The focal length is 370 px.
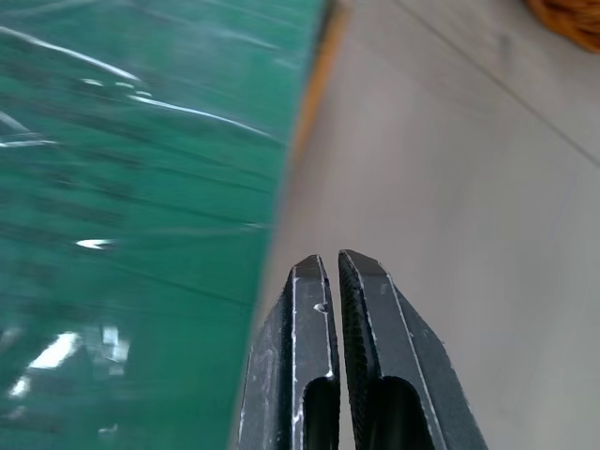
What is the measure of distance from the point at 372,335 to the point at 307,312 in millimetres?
13

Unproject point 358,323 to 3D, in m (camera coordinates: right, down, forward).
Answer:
(0.012, 0.019, 0.070)

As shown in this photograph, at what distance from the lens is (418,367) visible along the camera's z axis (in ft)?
0.202

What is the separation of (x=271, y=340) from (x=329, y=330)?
0.42 inches

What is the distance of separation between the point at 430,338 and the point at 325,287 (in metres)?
0.022

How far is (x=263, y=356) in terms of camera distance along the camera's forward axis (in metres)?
0.064

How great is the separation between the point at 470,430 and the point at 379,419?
0.015 m

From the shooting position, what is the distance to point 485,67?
22.0 cm

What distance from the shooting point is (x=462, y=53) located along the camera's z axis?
21.4 centimetres

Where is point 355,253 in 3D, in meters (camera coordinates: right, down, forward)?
(0.015, 0.007, 0.091)

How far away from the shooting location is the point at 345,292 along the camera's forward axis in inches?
3.30

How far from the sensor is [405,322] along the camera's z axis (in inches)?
2.72

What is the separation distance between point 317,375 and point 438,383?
0.065 feet

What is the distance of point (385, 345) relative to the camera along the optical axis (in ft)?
0.209

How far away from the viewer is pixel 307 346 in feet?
0.210

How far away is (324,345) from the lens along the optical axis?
64 mm

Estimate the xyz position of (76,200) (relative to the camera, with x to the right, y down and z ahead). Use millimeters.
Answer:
(-60, -7, 101)
